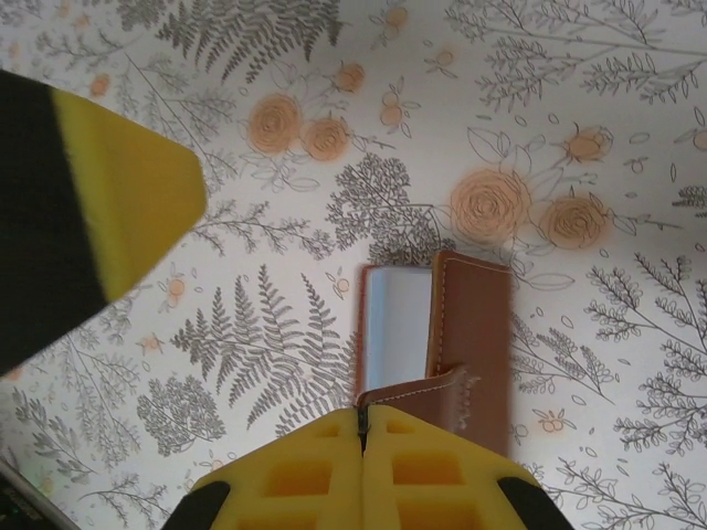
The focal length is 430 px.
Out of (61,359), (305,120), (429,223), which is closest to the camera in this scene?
(429,223)

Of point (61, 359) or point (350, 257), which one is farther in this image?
point (61, 359)

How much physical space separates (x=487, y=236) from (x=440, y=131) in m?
0.065

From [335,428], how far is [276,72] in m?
0.260

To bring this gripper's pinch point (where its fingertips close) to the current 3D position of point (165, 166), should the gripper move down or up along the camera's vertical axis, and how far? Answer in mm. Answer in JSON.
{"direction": "up", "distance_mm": 56}

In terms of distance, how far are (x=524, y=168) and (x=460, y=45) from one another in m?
0.080

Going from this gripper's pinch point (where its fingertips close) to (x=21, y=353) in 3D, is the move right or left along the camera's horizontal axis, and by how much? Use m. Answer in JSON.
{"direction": "left", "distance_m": 0.054}

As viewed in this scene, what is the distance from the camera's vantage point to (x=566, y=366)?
206mm

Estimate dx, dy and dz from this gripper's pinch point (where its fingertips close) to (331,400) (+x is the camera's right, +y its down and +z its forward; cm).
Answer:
(-1.5, 4.3, 15.5)

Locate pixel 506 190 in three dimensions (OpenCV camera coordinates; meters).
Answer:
(0.077, -0.038, 0.223)

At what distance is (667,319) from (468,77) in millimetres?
155

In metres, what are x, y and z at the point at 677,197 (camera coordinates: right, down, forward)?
(0.146, -0.031, 0.195)

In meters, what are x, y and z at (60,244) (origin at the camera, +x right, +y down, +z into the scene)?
(-0.048, -0.003, 0.069)

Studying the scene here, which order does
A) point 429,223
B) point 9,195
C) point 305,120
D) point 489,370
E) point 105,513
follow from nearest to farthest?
point 9,195, point 489,370, point 429,223, point 305,120, point 105,513

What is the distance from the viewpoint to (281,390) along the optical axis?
0.856ft

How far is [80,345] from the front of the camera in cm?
32.8

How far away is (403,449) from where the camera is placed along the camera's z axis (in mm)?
71

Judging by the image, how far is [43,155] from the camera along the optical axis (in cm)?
6.6

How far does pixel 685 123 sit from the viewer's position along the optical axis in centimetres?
19.6

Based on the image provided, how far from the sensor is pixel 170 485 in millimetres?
285

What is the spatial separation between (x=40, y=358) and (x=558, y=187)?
0.396 metres

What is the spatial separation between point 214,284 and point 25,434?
219 millimetres

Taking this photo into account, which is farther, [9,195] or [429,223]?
[429,223]

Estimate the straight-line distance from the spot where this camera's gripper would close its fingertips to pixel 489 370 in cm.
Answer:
11.5

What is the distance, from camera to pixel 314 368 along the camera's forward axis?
0.834 feet

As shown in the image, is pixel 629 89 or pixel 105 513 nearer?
pixel 629 89

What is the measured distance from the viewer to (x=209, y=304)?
28.6 centimetres
